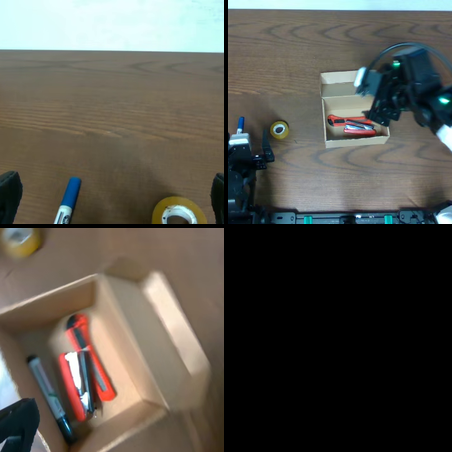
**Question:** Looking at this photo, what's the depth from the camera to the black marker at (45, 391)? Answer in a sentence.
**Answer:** It's roughly 0.312 m from the lens.

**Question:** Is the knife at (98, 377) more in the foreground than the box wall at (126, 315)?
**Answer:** No

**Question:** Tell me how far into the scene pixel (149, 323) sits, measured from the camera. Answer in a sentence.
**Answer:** It's about 0.319 m away.

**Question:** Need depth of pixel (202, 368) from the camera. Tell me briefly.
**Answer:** Somewhere near 0.348 m.

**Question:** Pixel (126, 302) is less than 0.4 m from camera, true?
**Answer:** Yes

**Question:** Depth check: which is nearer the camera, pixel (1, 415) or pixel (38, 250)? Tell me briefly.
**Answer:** Should be pixel (1, 415).

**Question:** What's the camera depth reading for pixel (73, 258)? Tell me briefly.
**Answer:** Looks like 0.365 m.

